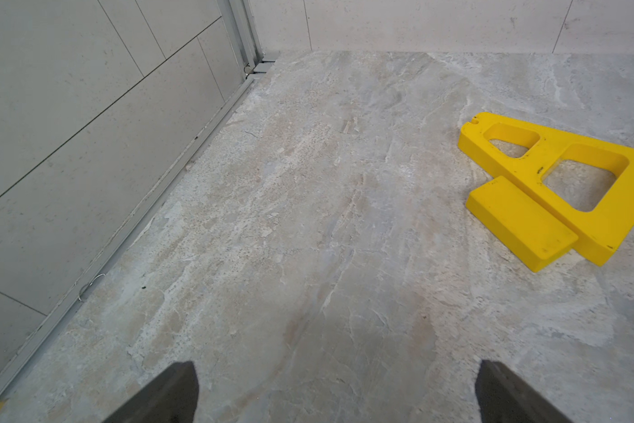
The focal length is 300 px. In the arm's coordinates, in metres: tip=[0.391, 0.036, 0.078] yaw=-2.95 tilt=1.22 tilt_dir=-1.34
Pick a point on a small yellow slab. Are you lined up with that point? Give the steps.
Small yellow slab: at (514, 217)
Spot straight below the gripper: (355, 416)
Gap right in the picture ≈ 0.106 m
Gap up in the picture ≈ 0.094 m
Picture right, in the arm's axes = (cos(yaw), sin(yaw)) = (cos(-2.95), sin(-2.95)) = (-0.982, -0.190)
Picture up, in the arm's axes = (-sin(yaw), cos(yaw)) = (0.190, -0.982)
Move = gap right × picture right + gap up × picture up = 0.106 × (-0.982, -0.190) + 0.094 × (0.190, -0.982) = (-0.086, -0.112) m
Goal = tip + move = (0.391, 0.036) + (-0.086, -0.112) = (0.305, -0.076) m
Distance to move = √((-0.086)² + (-0.112)²) = 0.141 m
Lined up (within 0.02 m)? 0.141 ≥ 0.02, so no
